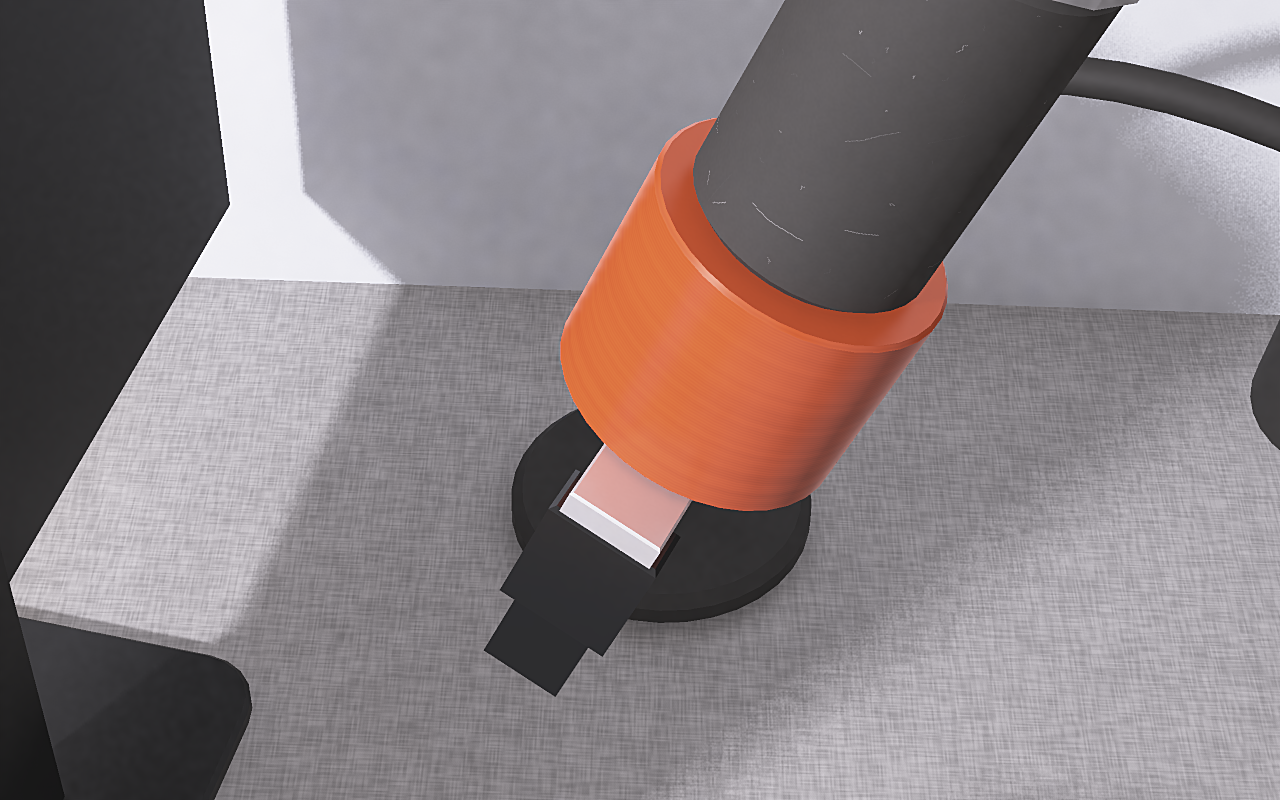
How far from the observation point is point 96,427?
34.75 inches

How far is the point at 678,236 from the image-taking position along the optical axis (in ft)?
1.251

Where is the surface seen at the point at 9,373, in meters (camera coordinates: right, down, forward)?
(-0.232, -0.010, 0.792)

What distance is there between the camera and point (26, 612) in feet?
3.043

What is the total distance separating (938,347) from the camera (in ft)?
3.506

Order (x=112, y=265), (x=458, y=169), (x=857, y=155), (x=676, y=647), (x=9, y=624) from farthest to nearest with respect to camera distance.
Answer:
(x=458, y=169) > (x=676, y=647) > (x=112, y=265) > (x=9, y=624) > (x=857, y=155)

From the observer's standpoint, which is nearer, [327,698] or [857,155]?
[857,155]

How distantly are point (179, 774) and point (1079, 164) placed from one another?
50.3 cm

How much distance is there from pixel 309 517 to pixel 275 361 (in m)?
0.106

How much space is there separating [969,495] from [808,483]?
59.4cm

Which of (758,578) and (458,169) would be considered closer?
(758,578)

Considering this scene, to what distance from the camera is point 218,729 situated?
87.4 centimetres

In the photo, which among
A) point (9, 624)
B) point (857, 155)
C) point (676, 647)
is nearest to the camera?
point (857, 155)

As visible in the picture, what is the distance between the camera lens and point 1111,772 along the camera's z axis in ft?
2.902

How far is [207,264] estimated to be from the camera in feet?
3.553

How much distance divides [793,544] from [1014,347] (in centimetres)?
19.2

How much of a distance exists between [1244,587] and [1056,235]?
0.203m

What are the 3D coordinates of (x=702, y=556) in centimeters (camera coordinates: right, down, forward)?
(2.7, 6.8, 93.9)

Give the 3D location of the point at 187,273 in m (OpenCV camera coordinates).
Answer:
(-0.201, -0.056, 0.955)

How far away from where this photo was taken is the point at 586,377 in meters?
0.408

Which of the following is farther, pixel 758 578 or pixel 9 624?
pixel 758 578

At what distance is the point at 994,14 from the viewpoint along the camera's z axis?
13.22 inches

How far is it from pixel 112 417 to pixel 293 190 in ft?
0.461
